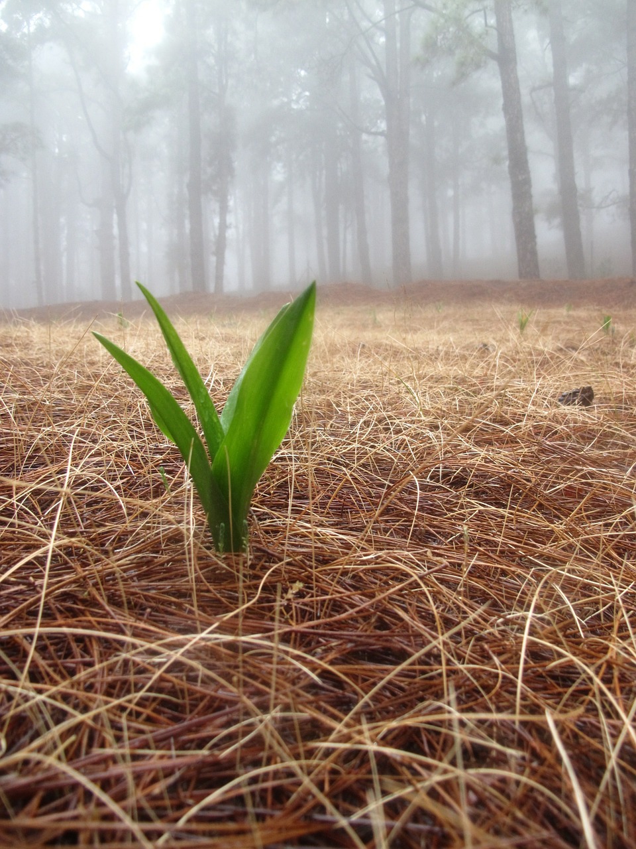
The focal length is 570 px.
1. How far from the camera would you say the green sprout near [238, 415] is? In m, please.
0.302
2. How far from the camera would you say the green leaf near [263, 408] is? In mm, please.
301
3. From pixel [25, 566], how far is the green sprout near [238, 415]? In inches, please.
5.5
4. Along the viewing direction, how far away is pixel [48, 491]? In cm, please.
38.6
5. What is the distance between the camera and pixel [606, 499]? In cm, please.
42.1
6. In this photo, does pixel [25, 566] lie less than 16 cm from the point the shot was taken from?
No.
